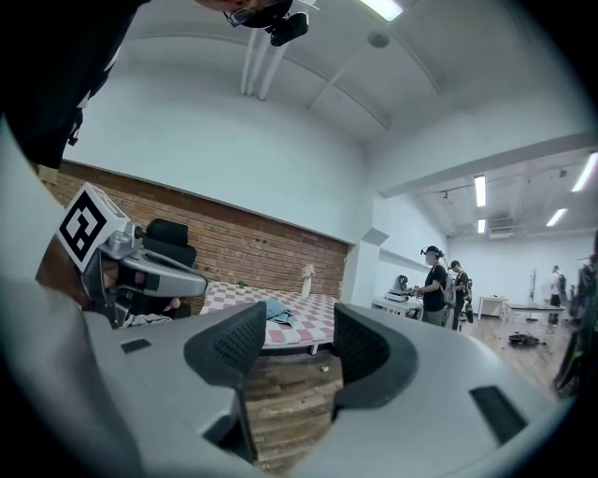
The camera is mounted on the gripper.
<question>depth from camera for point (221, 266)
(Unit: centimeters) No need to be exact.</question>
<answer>The depth is 115cm.</answer>
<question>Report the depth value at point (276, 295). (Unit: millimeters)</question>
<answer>Approximately 1166mm.</answer>
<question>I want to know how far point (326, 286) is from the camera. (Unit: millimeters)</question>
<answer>I'd estimate 1624mm.</answer>
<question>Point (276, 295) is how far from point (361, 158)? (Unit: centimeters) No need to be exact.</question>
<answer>Roughly 221cm.</answer>
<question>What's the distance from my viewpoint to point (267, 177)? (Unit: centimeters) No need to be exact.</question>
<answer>Its depth is about 125cm.</answer>
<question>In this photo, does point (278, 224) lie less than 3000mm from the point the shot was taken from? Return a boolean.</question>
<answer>True</answer>
